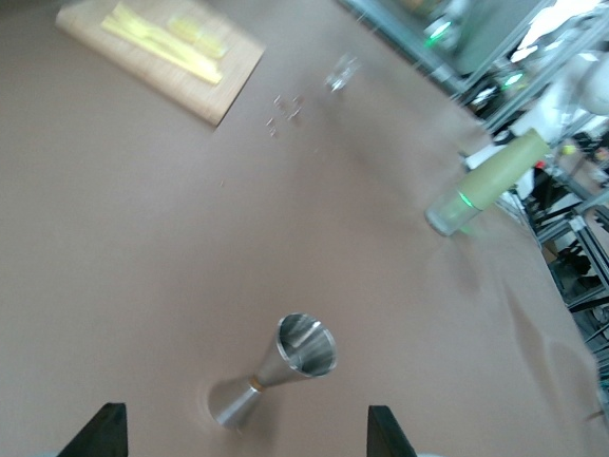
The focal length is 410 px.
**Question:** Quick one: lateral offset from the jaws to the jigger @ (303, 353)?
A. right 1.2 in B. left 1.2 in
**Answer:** A

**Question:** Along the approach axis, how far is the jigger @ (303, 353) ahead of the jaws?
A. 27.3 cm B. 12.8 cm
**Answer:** B

